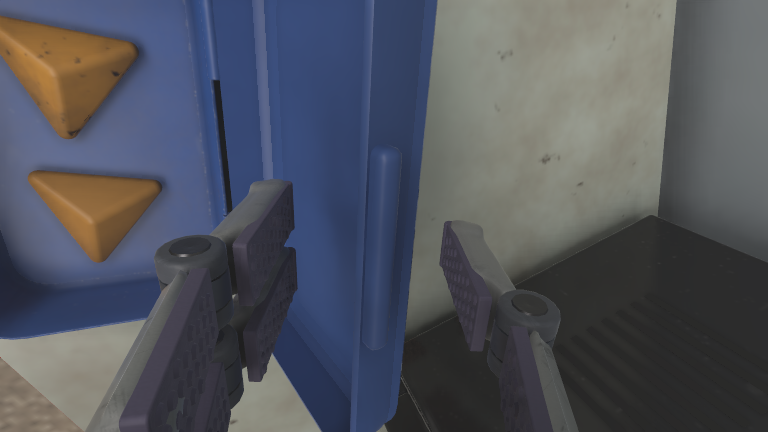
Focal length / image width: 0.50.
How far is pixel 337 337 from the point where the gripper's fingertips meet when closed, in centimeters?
9.9

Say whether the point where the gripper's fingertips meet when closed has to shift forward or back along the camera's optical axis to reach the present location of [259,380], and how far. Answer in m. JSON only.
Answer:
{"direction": "back", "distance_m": 0.020}

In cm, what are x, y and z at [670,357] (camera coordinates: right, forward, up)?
(21.4, 29.6, -10.5)

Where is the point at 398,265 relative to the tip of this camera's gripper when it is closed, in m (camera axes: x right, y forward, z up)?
(0.010, 0.005, -0.001)

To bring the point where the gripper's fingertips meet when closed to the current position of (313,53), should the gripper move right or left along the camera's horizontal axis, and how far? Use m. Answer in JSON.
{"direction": "left", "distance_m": 0.026}

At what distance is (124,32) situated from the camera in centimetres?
22.0

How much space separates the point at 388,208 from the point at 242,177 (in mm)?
145

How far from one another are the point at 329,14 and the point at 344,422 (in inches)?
7.08

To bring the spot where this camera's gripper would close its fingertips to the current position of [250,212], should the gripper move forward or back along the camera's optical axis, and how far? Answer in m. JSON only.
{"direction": "back", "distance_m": 0.023}

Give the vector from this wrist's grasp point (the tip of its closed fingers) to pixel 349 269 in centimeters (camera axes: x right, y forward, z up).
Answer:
(-1.1, 5.7, -1.0)

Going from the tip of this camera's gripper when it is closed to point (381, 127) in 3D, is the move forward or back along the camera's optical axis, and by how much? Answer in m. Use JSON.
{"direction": "back", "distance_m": 0.022}

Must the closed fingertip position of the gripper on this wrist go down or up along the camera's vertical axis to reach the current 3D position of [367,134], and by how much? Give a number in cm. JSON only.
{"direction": "up", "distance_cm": 3.8}

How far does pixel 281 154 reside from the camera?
0.754 ft

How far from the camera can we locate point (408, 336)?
0.40m

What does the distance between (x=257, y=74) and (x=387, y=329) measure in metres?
0.16

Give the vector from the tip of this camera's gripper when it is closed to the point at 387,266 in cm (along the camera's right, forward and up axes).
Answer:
(0.6, -1.0, 0.0)

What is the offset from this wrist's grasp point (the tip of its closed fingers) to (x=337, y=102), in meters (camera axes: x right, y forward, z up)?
(-0.014, 0.037, 0.064)

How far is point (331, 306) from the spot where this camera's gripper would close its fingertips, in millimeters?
91

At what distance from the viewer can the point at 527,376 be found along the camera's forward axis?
78 millimetres

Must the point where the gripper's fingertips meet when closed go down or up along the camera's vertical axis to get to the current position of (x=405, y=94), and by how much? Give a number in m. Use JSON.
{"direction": "up", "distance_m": 0.050}
